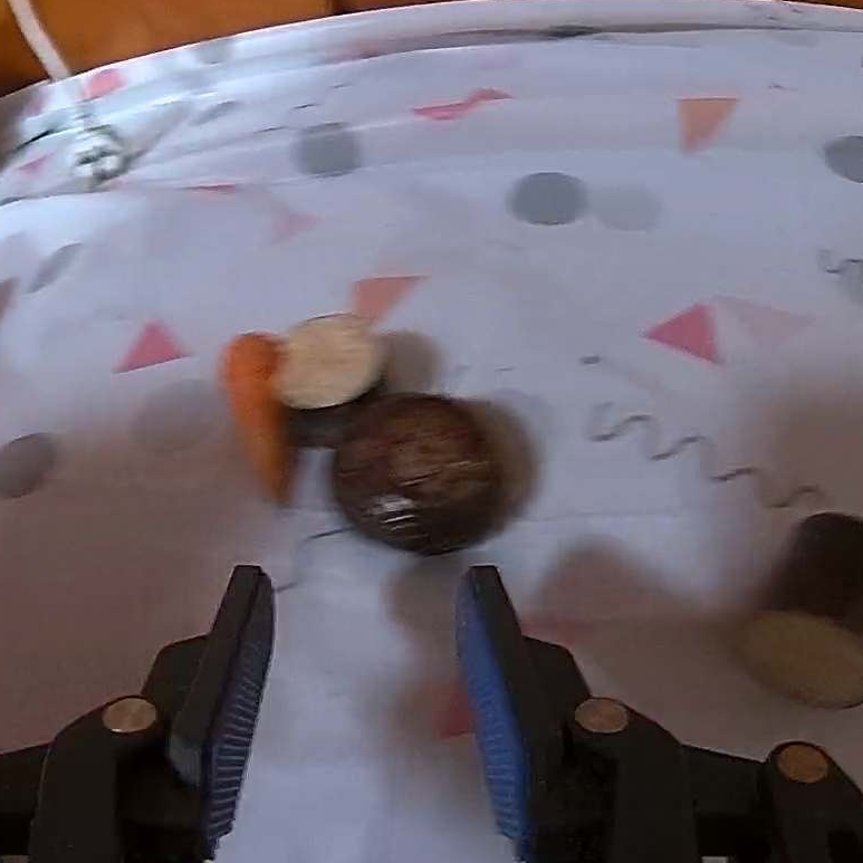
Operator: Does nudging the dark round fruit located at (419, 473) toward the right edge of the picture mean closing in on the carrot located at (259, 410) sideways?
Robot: No
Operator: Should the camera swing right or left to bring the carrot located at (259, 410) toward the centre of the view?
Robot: Left
